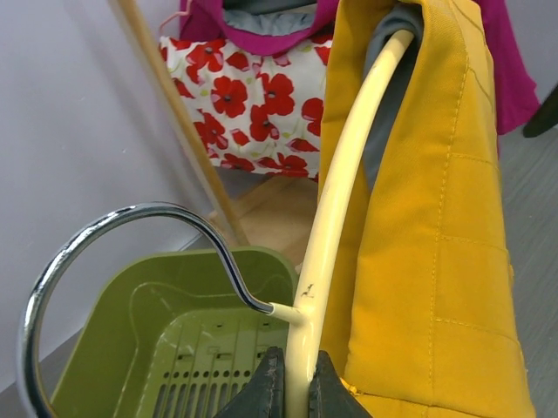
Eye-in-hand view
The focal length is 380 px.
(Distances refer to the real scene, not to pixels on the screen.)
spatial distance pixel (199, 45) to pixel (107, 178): 29 cm
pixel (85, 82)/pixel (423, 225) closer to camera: pixel (423, 225)
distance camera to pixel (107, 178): 68 cm
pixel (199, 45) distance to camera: 55 cm
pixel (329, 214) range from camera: 11 cm
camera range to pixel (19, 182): 58 cm
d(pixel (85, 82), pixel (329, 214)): 58 cm
